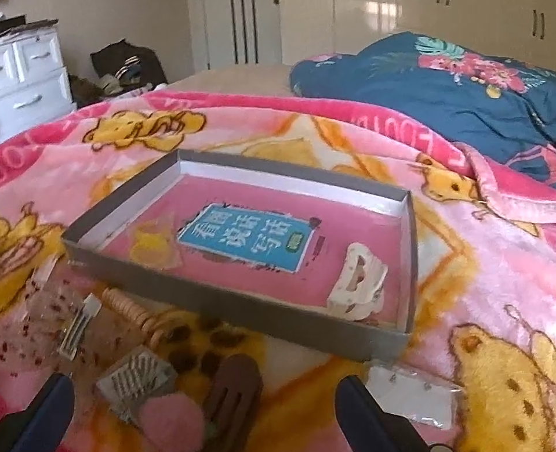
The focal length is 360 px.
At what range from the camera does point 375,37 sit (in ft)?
7.651

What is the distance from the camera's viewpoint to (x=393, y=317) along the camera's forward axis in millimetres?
279

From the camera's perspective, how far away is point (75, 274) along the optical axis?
0.295 metres

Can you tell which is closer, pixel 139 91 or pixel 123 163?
pixel 123 163

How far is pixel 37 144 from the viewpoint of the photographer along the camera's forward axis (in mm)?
514

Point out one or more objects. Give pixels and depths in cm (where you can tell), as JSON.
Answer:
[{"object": "pink pom-pom", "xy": [173, 421], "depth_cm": 15.7}, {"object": "small silver comb", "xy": [138, 381], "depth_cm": 18.5}, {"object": "clear bag", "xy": [411, 396]}, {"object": "brown hair clip", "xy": [213, 443], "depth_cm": 16.9}, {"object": "blue floral quilt", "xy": [497, 94]}, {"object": "white dresser", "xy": [10, 71], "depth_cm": 106.0}]

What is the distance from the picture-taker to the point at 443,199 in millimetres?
465

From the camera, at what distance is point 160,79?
212.8 cm

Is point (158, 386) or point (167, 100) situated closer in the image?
point (158, 386)

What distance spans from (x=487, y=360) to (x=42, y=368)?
0.329m

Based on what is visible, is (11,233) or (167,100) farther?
(167,100)

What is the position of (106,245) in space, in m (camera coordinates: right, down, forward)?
(-0.175, 0.016, 0.336)

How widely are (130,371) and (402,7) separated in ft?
9.197

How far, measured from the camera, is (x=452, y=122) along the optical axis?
0.556m

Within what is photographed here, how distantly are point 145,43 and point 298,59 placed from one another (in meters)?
1.211

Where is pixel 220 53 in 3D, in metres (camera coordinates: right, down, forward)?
(-0.487, -1.734, 3.221)

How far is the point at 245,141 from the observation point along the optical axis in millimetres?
597

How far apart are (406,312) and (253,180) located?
0.874ft
